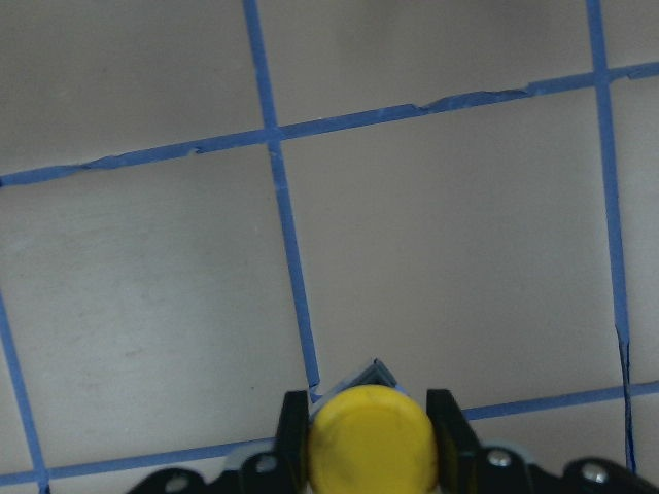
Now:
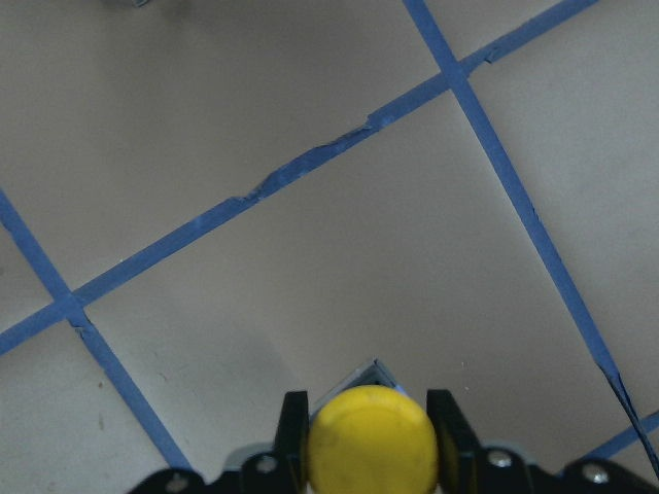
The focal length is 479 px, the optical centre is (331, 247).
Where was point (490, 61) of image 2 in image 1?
[630, 77]
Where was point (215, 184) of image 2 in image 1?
[404, 90]
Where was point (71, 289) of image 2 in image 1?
[278, 125]
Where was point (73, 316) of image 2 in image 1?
[272, 143]
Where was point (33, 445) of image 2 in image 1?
[207, 220]
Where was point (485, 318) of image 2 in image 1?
[550, 260]
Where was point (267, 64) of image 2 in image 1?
[474, 20]
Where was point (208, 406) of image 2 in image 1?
[333, 242]
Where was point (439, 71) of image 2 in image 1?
[591, 70]
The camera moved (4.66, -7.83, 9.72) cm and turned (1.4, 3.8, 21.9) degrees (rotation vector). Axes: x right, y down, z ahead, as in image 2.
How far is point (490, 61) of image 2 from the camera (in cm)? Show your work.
In image 1: (630, 77)
Lens distortion: small
With the camera's turn undone = (630, 77) rotated by (-1.4, -3.8, -21.9) degrees = (508, 6)
Parallax in y = 6 - 61 = -55 px
Pixels from centre = 6 - 247 = -241 px
Depth = (focal length * move down - pixels from centre * move ahead) / parallax = (479 * (-7.83) - (-241) * 9.72) / (-55) = (-3750.57 - (-2342.52)) / (-55) = -1408.05 / (-55) = 25.6 cm
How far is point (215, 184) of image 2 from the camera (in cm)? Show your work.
In image 1: (404, 90)
Lens distortion: small
With the camera's turn undone = (404, 90) rotated by (-1.4, -3.8, -21.9) degrees = (311, 93)
Parallax in x = 311 - 215 = 96 px
Pixels from centre = 311 - 331 = -20 px
Depth = (focal length * move right - pixels from centre * move ahead) / parallax = (479 * 4.66 - (-20) * 9.72) / 96 = (2232.14 - (-194.4)) / 96 = 2426.54 / 96 = 25.3 cm
